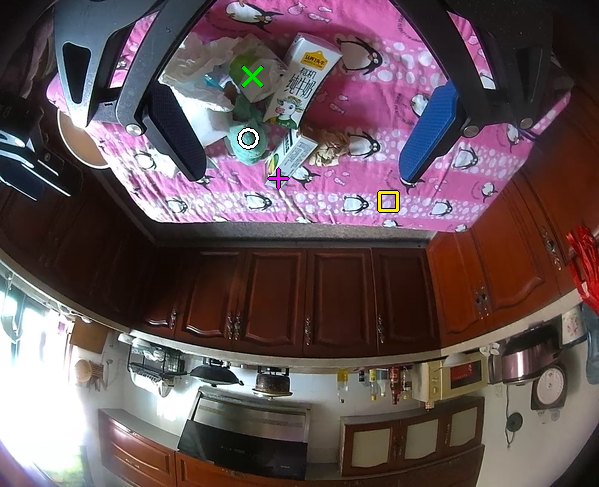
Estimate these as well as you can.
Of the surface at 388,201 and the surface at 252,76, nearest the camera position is the surface at 252,76.
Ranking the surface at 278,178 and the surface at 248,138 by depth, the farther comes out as the surface at 278,178.
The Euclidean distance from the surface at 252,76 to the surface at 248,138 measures 0.08 m.
